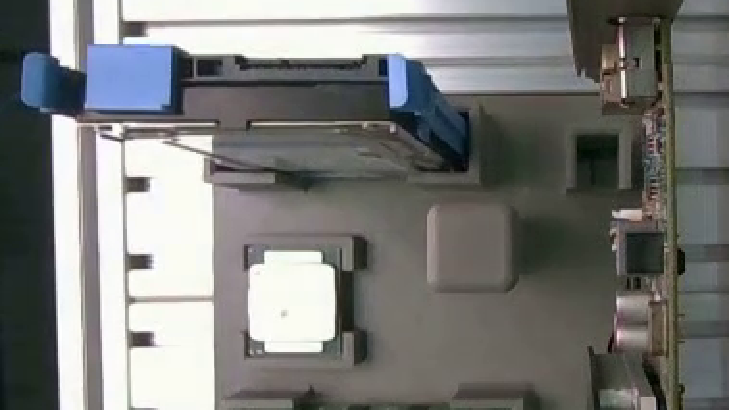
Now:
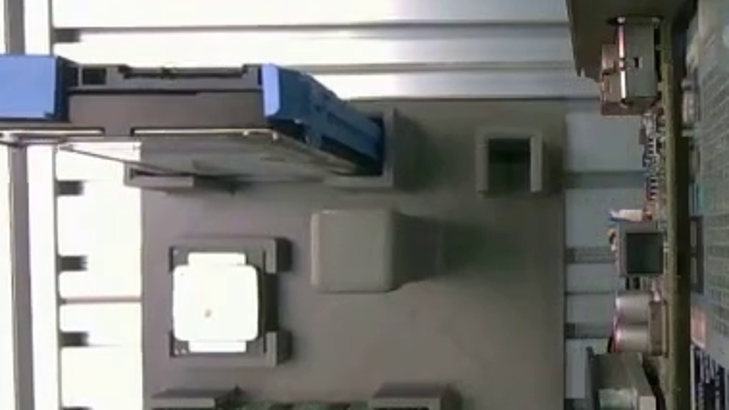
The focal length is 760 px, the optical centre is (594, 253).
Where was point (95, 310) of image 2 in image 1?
[163, 310]
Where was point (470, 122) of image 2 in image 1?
[556, 117]
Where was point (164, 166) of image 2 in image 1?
[248, 161]
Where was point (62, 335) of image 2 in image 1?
[131, 335]
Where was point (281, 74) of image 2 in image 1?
[408, 64]
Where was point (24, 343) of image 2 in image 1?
[92, 343]
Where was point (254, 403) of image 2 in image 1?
[331, 404]
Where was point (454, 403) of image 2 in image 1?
[535, 405]
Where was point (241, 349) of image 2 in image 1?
[317, 349]
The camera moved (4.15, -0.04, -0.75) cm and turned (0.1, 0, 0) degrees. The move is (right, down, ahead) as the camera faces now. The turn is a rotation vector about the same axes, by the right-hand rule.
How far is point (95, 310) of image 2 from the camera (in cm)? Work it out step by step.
Same point in image 1: (163, 310)
Lens distortion: too large to triangulate
Estimated depth ≈ 39.7 cm
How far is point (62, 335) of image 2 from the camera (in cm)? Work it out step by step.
Same point in image 1: (131, 335)
Lens distortion: too large to triangulate
Estimated depth ≈ 39.8 cm
